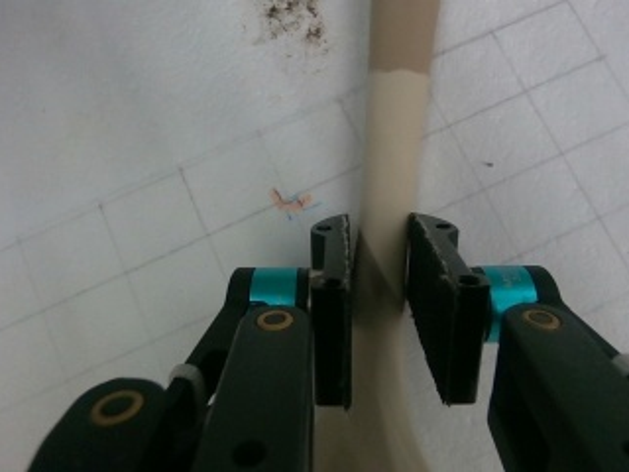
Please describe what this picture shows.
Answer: A black two-fingered gripper with teal accents is positioned around a long beige and tan rod-like object above a white surface marked with a hand-drawn grid, a dark smudge and a small colored mark.
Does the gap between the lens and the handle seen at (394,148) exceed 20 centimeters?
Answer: no
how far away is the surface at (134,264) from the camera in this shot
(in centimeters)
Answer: 11.3
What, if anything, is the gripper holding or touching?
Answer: It appears to be gripping a long, beige, rod-like object.
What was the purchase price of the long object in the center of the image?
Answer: The photo does not show that.
